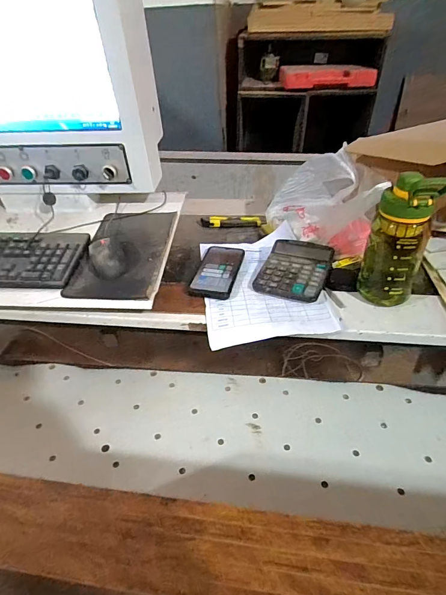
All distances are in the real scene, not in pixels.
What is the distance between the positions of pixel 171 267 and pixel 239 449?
359 mm

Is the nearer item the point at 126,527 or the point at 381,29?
the point at 126,527

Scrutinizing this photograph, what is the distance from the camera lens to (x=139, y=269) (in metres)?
0.627

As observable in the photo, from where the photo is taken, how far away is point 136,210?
0.774 m

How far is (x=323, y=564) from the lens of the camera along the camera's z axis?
246 millimetres

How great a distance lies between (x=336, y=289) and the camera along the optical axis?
643 millimetres

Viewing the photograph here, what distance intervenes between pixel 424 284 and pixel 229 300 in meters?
0.348

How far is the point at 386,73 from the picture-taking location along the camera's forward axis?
1690 millimetres

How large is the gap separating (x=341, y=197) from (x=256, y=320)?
11.91 inches

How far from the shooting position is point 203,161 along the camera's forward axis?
4.154 ft

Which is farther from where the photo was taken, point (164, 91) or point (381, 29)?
point (164, 91)

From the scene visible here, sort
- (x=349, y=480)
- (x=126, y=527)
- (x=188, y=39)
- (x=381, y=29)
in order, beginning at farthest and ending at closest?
(x=188, y=39) > (x=381, y=29) > (x=349, y=480) > (x=126, y=527)

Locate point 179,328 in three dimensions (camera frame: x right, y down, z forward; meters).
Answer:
(-0.073, 0.052, 0.605)

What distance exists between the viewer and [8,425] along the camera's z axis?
597 mm

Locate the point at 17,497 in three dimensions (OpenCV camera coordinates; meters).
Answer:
(-0.165, 0.161, 0.292)

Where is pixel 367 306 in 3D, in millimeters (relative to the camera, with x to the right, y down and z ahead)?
(237, 15, 596)

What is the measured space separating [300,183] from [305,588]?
661 mm

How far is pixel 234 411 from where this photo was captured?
23.24 inches

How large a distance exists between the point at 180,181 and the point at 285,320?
0.895 m

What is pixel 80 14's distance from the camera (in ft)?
1.796

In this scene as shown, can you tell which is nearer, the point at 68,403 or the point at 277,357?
the point at 68,403

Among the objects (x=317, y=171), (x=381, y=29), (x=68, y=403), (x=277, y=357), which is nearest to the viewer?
(x=68, y=403)

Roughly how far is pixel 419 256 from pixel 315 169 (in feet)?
0.937
